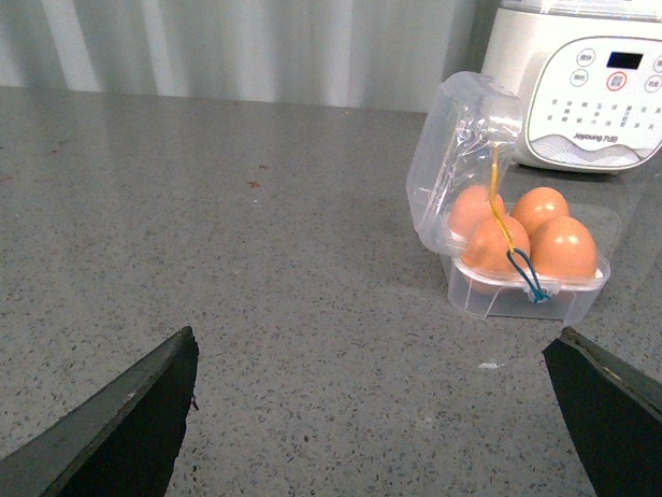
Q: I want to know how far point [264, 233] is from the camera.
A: about 36.2 cm
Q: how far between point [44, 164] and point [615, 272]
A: about 56.9 cm
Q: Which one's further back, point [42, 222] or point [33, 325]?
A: point [42, 222]
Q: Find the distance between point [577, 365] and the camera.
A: about 8.9 cm
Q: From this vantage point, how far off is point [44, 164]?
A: about 47.2 cm
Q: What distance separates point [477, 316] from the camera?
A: about 27.8 cm
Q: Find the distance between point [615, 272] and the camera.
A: about 33.3 cm
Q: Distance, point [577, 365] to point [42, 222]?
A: about 40.8 cm
